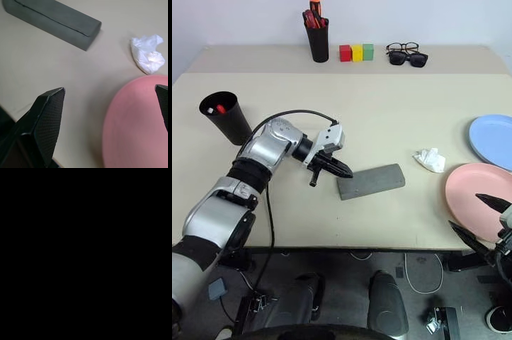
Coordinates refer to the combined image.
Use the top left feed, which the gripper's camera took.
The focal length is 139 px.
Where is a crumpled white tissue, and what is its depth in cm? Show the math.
Location: (147, 53)
Opposite edges: (133, 57), (160, 53)
Apparent size = sqrt((160 - 133)^2 + (57 - 53)^2) = 27 px
True size ≈ 4.7 cm
Distance = focal length * true size / apparent size = 139 * 4.7 / 27 = 24.2 cm
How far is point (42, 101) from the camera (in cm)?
7.1
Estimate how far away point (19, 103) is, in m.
0.167
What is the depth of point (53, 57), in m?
0.211
